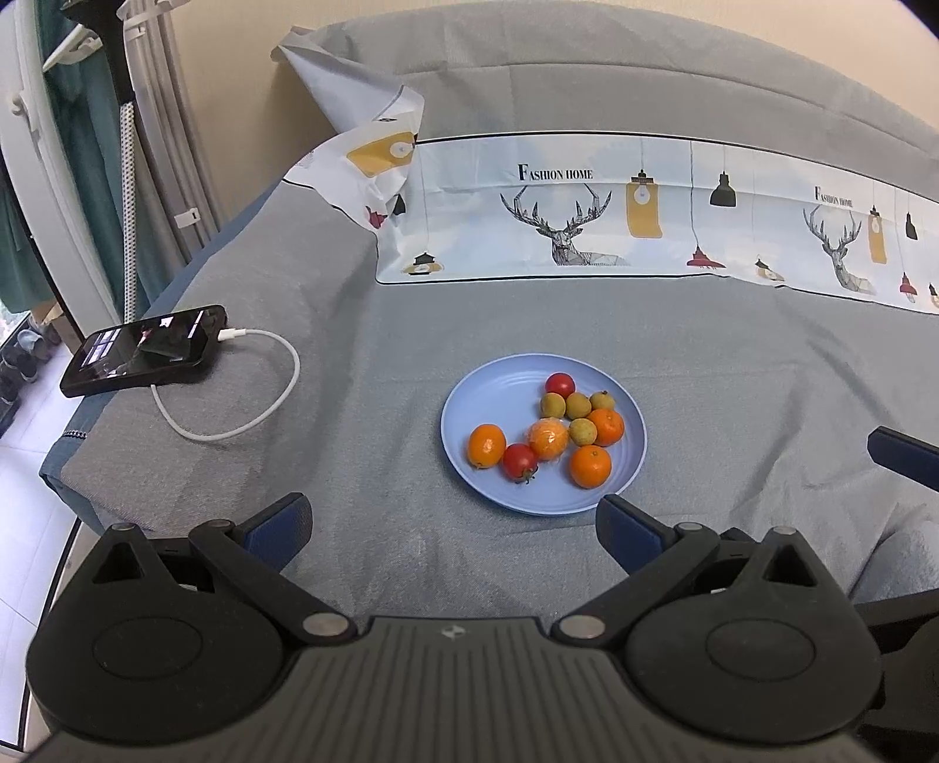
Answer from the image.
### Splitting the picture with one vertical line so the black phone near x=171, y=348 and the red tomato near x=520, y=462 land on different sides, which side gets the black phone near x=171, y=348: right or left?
left

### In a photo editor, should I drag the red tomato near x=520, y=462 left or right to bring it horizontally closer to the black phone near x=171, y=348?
left

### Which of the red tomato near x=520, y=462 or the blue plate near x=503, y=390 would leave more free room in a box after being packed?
the red tomato

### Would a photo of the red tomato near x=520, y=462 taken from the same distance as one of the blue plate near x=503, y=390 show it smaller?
yes

